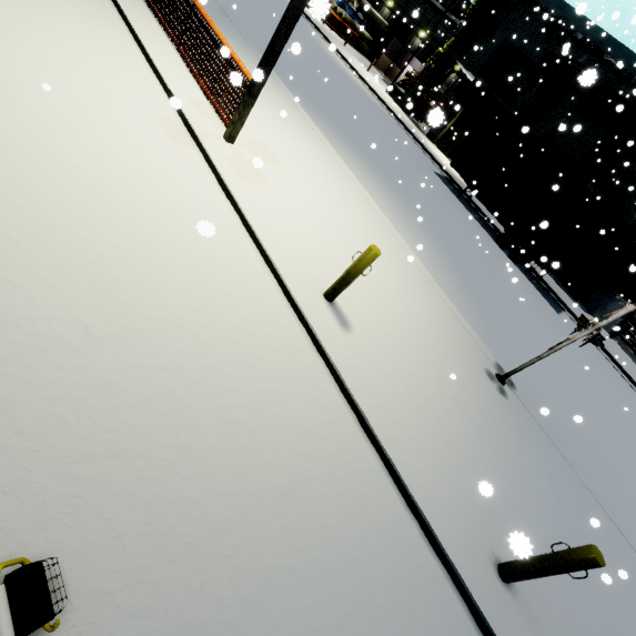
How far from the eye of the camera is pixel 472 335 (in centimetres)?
851

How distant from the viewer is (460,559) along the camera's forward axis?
13.7ft

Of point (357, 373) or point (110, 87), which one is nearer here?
point (357, 373)

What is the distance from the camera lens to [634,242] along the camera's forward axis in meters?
21.4

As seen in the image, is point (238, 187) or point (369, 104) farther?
point (369, 104)

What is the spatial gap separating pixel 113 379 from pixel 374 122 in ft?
67.7

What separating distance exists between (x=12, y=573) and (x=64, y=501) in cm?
61

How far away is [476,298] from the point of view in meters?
11.5

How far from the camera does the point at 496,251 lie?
18496 millimetres

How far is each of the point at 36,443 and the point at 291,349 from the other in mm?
2775

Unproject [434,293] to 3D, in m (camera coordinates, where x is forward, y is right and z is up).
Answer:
(8.76, 2.90, 0.62)

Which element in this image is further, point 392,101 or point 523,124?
point 392,101

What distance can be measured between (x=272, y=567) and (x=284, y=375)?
1951mm

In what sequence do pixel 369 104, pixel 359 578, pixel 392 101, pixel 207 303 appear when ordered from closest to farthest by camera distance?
pixel 359 578 → pixel 207 303 → pixel 369 104 → pixel 392 101

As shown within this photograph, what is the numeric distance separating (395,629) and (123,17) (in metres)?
11.6

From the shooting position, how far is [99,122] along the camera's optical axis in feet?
17.0

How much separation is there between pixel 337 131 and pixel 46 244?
40.9ft

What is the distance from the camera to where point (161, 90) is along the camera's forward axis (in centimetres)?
688

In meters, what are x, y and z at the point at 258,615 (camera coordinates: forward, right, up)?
(2.82, -0.46, -2.30)

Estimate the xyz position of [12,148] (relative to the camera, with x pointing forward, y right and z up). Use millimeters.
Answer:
(3998, -3438, 1920)

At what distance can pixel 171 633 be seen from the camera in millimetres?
2472

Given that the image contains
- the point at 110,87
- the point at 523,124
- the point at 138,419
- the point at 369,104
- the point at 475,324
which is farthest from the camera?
the point at 523,124

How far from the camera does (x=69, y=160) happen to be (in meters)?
4.39
